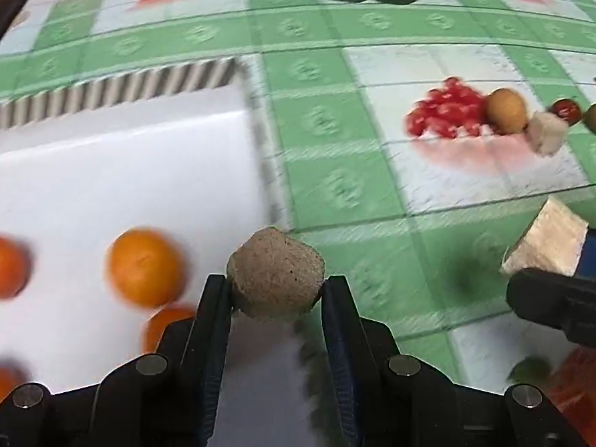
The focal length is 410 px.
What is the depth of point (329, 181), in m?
0.212
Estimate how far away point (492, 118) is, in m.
0.226
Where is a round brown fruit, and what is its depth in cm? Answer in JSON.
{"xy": [507, 111], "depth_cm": 21.7}
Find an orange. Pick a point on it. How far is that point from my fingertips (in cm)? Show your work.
Where the fingertips would meet: at (273, 299), depth ≈ 13.1 cm
Orange: at (143, 260), depth ≈ 15.4 cm
Ahead = object depth − fingertip depth = 15.4 − 13.1 = 2.3 cm
Right of the fingertips ≈ -5.1 cm
Down from the fingertips ≈ -0.8 cm
Distance = √(ahead² + right² + down²) = √(2.3² + (-5.1)² + (-0.8)²) = 5.7 cm
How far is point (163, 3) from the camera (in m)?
0.327
